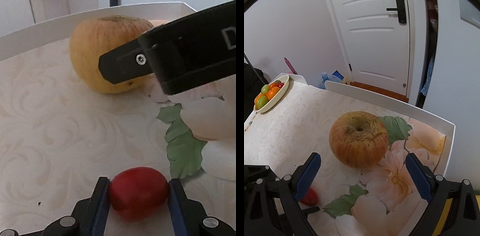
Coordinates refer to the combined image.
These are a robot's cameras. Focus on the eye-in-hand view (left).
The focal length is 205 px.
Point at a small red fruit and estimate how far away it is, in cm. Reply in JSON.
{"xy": [139, 196], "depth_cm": 10.3}
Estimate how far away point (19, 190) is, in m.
0.118
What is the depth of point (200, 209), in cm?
8.9
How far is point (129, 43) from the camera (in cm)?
8.9
